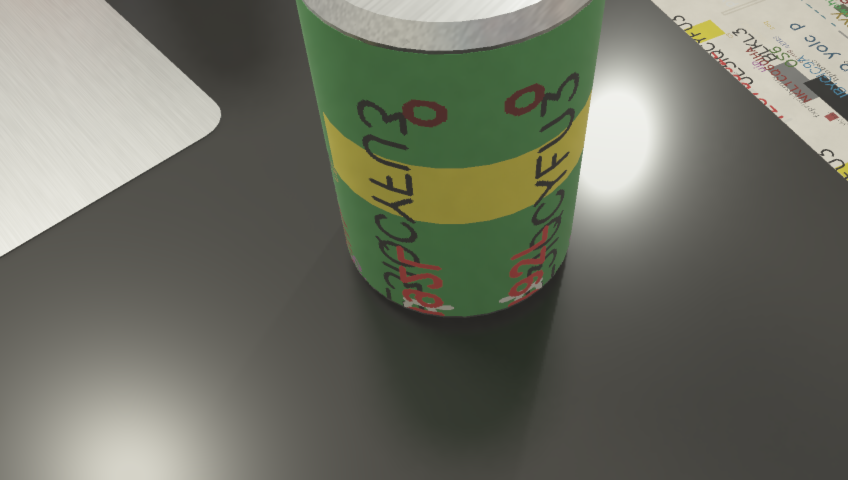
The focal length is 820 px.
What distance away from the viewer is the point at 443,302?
24.1 cm

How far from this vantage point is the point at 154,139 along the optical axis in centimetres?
30.6

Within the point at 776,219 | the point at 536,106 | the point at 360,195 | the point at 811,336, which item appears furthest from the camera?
the point at 776,219

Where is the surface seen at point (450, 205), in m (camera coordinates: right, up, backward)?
(0.007, 0.009, -0.206)

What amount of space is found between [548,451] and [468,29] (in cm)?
11.9

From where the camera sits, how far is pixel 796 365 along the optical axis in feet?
0.776

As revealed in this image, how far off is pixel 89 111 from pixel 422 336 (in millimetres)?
166

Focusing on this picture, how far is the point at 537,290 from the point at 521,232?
0.036 m

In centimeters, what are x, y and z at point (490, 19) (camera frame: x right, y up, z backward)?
(1.4, 4.5, -16.6)

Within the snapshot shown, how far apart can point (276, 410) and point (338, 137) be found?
0.273 feet

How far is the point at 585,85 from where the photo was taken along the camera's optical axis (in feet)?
0.650

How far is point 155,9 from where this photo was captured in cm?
35.6

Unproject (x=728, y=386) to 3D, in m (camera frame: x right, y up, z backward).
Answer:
(0.087, -0.042, -0.233)

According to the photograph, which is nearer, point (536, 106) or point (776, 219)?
point (536, 106)

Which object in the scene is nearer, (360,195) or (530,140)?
(530,140)

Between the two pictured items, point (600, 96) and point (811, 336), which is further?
point (600, 96)

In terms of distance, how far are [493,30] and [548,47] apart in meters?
0.014

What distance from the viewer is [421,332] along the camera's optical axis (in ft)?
0.819

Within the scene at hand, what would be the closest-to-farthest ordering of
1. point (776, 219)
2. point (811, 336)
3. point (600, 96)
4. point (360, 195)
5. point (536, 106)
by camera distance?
point (536, 106)
point (360, 195)
point (811, 336)
point (776, 219)
point (600, 96)

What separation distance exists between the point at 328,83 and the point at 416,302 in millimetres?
79

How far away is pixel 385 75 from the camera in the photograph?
17.6 centimetres

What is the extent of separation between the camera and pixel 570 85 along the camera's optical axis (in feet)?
0.622

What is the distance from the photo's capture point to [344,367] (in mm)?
244
